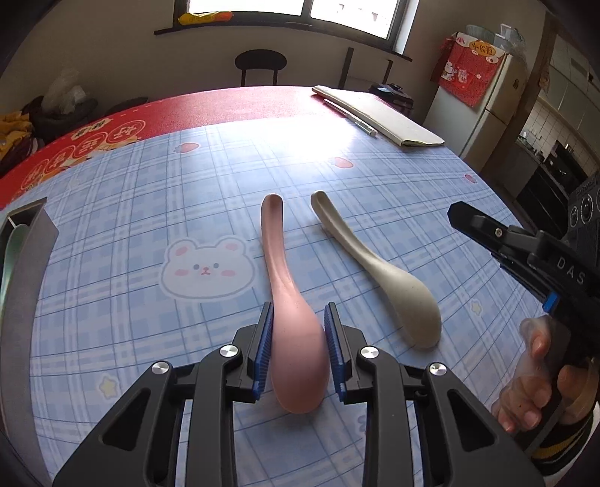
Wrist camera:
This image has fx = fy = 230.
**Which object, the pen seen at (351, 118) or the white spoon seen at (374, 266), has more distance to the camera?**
pen

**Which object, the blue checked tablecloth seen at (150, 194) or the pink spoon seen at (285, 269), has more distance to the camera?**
blue checked tablecloth

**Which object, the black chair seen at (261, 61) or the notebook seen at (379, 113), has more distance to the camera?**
black chair

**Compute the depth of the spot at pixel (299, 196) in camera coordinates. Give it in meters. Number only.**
0.201

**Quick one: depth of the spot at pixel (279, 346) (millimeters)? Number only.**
105

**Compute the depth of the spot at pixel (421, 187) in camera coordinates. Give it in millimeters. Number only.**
252

